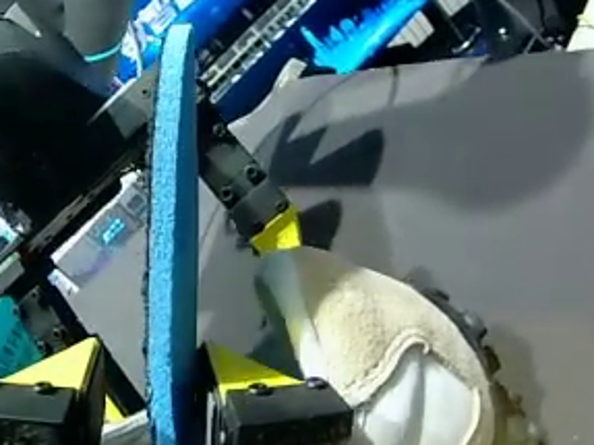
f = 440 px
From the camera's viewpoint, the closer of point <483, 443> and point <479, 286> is point <483, 443>.
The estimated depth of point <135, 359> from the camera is 42 cm.
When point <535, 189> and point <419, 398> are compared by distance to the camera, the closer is point <419, 398>.
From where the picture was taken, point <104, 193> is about 18 cm away.
